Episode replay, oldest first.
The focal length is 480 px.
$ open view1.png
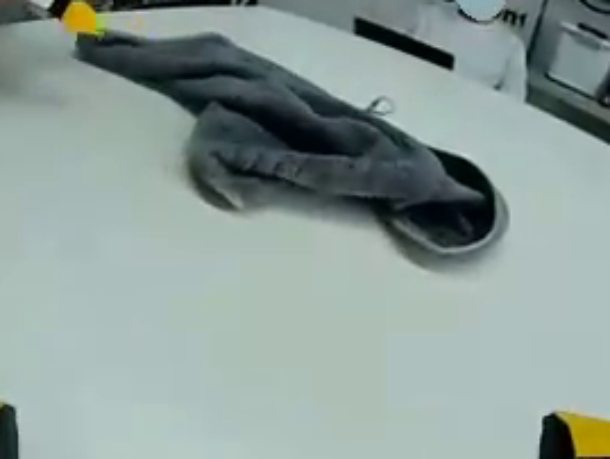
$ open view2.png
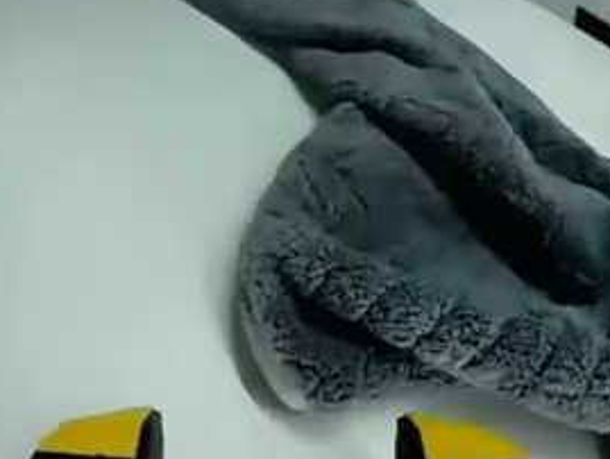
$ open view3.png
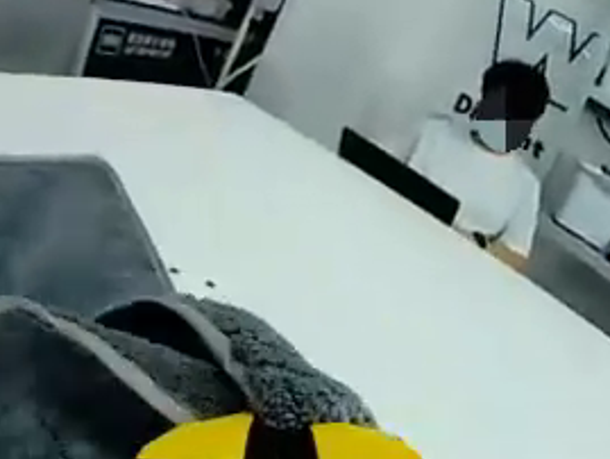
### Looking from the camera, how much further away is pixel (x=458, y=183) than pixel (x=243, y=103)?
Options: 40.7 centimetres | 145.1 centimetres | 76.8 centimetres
40.7 centimetres

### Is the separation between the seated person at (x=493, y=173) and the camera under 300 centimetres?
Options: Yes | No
Yes

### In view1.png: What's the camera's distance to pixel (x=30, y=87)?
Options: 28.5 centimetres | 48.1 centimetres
48.1 centimetres

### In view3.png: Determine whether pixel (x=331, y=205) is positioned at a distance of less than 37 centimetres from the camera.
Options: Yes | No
No

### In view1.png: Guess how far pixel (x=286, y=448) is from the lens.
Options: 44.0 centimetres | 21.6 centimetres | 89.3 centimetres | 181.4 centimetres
21.6 centimetres

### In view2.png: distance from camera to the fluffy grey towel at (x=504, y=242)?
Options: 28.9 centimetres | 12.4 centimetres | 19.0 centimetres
19.0 centimetres

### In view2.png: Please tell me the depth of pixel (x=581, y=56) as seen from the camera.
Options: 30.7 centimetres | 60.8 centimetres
60.8 centimetres

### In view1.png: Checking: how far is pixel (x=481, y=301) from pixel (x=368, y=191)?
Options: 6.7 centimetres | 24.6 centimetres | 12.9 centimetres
12.9 centimetres

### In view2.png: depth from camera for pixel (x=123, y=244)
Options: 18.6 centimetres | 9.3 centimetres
18.6 centimetres

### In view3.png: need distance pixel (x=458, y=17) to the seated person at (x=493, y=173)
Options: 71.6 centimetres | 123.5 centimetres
123.5 centimetres

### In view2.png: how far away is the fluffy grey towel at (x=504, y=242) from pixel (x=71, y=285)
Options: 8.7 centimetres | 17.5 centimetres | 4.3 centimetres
17.5 centimetres

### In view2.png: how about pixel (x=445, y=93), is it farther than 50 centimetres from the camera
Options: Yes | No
No

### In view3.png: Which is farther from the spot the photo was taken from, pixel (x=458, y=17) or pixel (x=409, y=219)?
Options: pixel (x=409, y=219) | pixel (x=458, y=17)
pixel (x=458, y=17)

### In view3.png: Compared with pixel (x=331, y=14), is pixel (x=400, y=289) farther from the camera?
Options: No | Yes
No

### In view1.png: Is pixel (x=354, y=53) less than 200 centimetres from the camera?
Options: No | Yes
Yes

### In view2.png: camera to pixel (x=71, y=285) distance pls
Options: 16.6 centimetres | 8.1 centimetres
16.6 centimetres

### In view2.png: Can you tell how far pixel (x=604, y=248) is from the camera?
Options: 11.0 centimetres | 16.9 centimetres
16.9 centimetres

